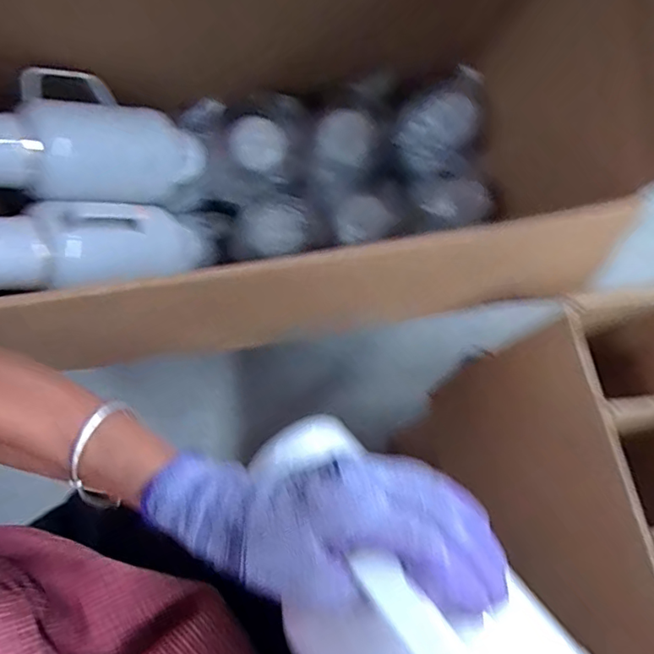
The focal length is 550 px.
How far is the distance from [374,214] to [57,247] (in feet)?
1.44

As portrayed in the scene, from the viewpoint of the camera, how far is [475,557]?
0.27 metres

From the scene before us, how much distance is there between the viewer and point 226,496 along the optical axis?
272mm

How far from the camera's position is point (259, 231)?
78.6 cm

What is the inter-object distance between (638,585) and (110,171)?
706 mm

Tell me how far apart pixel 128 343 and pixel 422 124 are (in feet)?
1.95

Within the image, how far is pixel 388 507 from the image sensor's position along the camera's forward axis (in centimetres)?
24.6

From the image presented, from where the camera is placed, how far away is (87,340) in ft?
1.64

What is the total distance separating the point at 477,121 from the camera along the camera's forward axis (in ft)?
2.88

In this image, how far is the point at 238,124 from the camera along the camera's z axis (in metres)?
0.77

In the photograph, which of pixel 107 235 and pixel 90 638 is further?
pixel 107 235

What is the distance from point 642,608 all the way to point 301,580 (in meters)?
0.35

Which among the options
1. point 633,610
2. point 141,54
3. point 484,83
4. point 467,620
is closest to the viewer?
point 467,620

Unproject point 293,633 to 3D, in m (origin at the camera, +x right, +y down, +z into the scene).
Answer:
(-0.019, 0.169, 0.296)

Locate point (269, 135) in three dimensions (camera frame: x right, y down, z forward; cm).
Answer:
(-8.3, -26.7, 77.5)

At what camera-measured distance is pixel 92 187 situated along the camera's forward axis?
0.67m

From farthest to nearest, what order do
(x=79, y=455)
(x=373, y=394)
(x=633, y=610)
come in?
1. (x=373, y=394)
2. (x=633, y=610)
3. (x=79, y=455)

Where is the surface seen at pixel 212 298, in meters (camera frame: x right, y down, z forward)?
(-0.107, -0.026, 0.505)

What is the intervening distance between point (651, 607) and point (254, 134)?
2.250ft

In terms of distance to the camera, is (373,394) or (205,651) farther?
(373,394)

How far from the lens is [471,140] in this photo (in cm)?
88.4

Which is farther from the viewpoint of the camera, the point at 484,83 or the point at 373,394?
the point at 373,394
